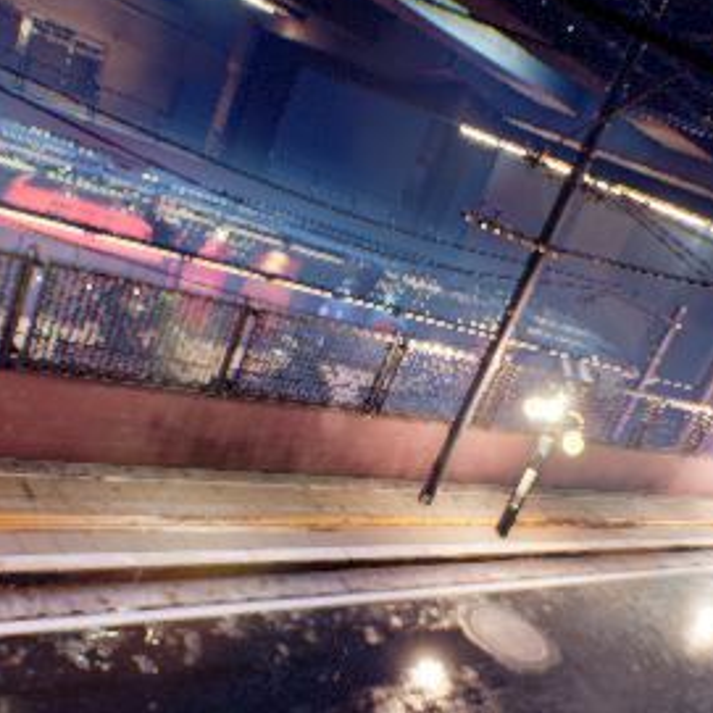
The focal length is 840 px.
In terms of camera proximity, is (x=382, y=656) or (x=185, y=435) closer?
(x=382, y=656)

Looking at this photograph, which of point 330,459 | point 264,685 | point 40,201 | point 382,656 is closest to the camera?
point 264,685

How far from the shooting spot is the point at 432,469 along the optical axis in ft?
41.0

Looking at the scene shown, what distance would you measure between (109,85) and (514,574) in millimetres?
47678

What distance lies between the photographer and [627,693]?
978 cm

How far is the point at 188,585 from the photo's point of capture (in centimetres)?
852

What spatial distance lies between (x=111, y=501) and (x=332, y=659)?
9.75ft

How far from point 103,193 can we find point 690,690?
17.7m

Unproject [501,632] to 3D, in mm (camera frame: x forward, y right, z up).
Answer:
(10067, 1828, -3496)

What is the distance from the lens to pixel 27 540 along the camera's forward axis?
7926 mm

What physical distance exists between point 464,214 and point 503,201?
33.6 metres

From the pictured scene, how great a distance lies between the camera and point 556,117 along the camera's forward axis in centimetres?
2886

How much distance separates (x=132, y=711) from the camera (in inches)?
258

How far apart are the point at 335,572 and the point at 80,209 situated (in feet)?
84.5

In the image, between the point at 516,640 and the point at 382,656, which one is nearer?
the point at 382,656

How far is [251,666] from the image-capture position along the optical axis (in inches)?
301

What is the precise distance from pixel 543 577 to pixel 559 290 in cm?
2933

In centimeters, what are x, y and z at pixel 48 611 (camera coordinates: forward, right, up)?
(736, -268, -228)

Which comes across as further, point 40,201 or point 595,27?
point 40,201

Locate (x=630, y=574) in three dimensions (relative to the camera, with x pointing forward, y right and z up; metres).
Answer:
(13.74, 4.71, -3.79)

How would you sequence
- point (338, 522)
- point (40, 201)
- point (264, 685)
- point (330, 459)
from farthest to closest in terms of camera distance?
point (40, 201), point (330, 459), point (338, 522), point (264, 685)

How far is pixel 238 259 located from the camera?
37.5 metres

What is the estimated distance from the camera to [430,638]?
9313 mm
